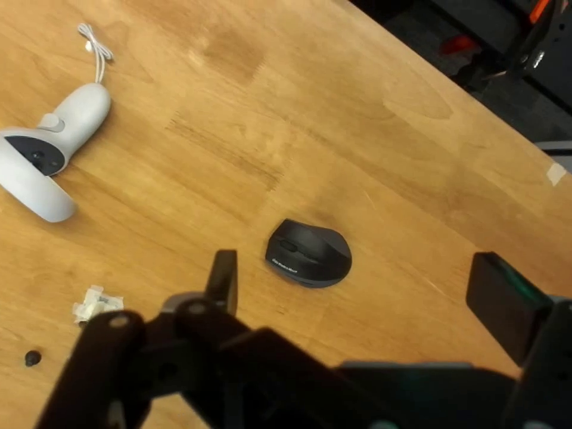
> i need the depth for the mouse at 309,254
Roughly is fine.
480 mm
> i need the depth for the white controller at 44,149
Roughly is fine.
392 mm
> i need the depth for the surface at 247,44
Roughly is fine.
465 mm
